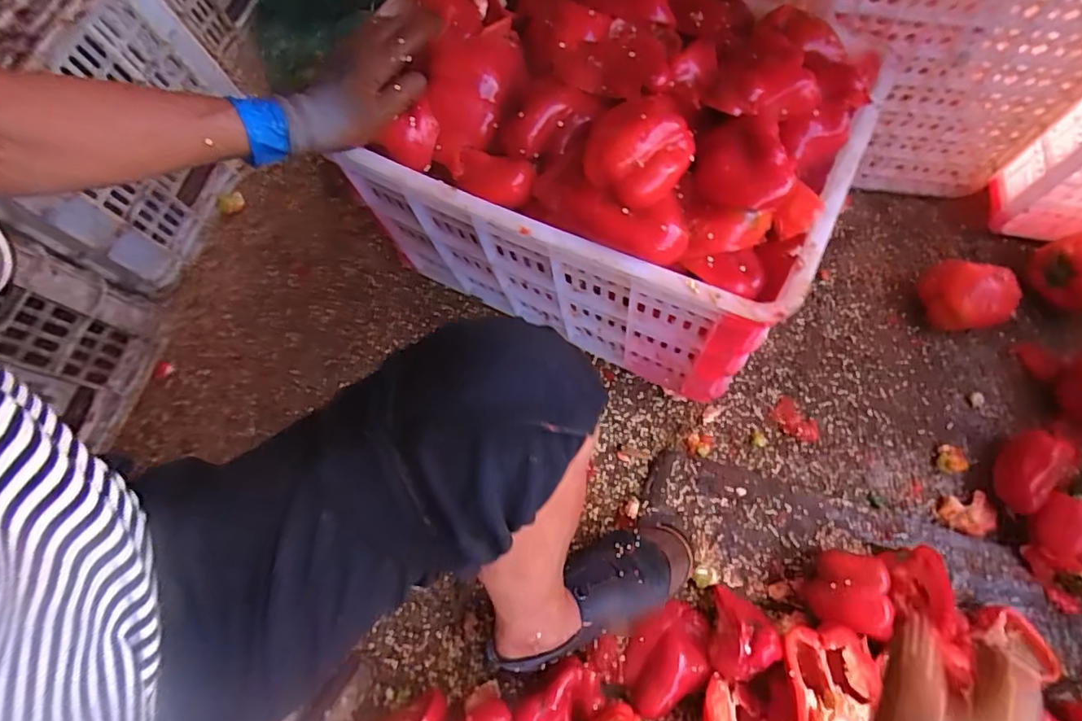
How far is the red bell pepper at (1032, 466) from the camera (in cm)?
63.1
